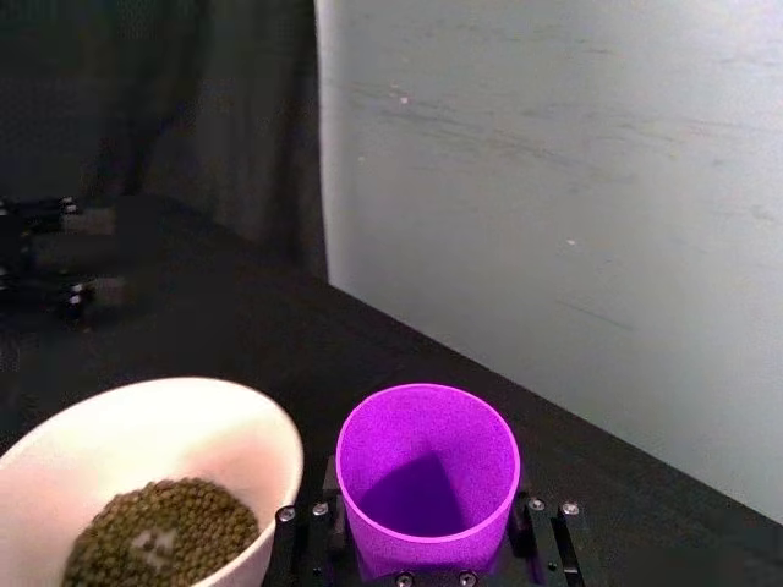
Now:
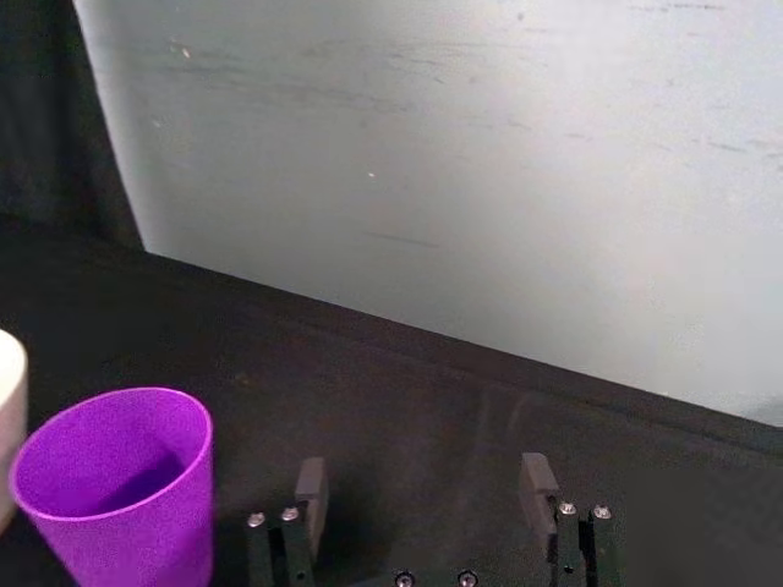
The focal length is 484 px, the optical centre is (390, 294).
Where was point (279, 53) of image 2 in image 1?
[497, 110]
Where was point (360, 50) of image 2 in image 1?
[586, 117]
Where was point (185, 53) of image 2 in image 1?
[403, 99]
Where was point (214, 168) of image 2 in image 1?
[407, 207]
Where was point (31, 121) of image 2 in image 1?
[261, 149]
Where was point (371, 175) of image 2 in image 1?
[571, 243]
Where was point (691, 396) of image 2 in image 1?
out of view
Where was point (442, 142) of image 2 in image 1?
[662, 222]
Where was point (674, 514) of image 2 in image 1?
out of view
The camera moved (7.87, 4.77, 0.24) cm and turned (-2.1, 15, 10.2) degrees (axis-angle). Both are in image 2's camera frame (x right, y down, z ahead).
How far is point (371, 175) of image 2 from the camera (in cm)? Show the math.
In image 1: (571, 243)
Lens distortion: small
With the camera's turn undone = (571, 243) rotated by (2.1, -15, -10.2) degrees = (425, 210)
Parallax in x = 425 - 371 = 54 px
Pixels from centre = 425 - 390 = 35 px
Depth = (focal length * move right - pixels from centre * move ahead) / parallax = (484 * 7.87 - 35 * 0.24) / 54 = (3809.08 - 8.4) / 54 = 3800.68 / 54 = 70.4 cm
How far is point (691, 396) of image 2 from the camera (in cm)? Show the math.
In image 1: out of view, so can't triangulate
Depth ≈ 64.5 cm
